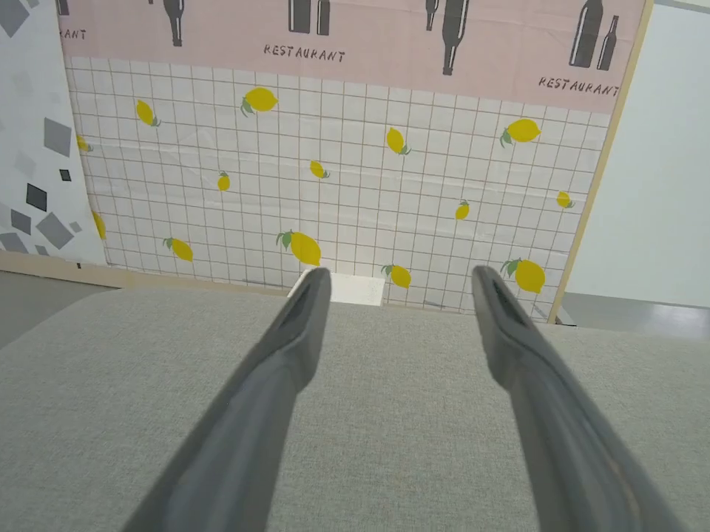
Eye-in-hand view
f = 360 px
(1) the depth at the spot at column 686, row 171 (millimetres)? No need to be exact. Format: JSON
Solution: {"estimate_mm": 887}
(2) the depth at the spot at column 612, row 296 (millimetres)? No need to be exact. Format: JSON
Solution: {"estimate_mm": 1076}
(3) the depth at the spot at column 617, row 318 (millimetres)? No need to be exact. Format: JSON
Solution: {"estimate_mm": 1083}
